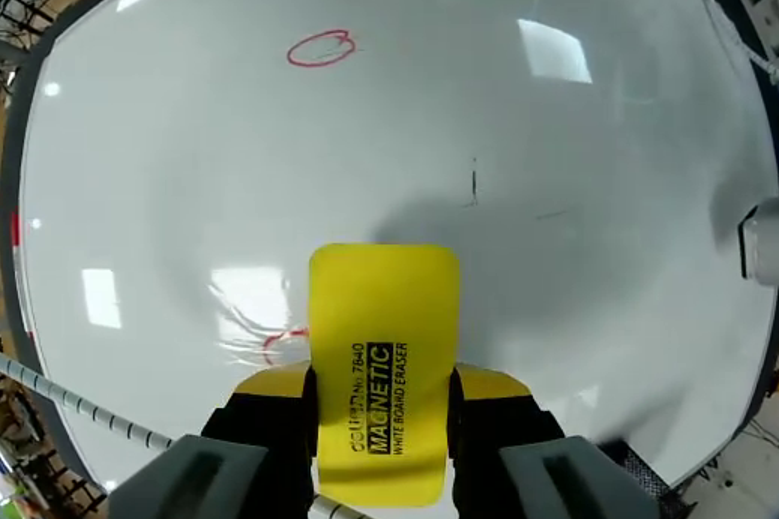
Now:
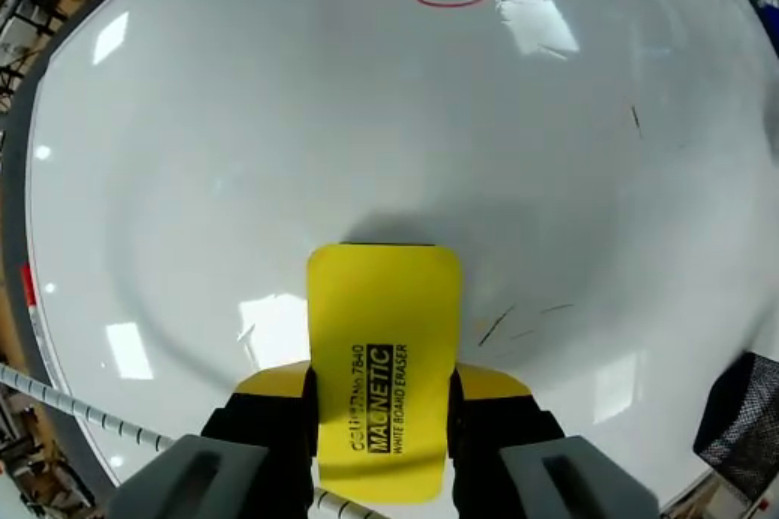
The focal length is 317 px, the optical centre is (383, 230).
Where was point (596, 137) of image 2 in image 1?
[409, 199]
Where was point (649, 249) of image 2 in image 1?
hidden
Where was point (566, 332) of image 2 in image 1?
hidden
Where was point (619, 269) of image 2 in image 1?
hidden
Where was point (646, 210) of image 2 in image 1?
hidden
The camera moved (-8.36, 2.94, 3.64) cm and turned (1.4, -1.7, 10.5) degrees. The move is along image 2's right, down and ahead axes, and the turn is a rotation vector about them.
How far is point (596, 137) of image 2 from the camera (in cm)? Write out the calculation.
Same point in image 1: (409, 199)
Lens distortion: too large to triangulate
Depth ~ 11.7 cm
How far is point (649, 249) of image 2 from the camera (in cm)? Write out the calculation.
Same point in image 1: hidden, so can't triangulate
Depth ~ 11.5 cm
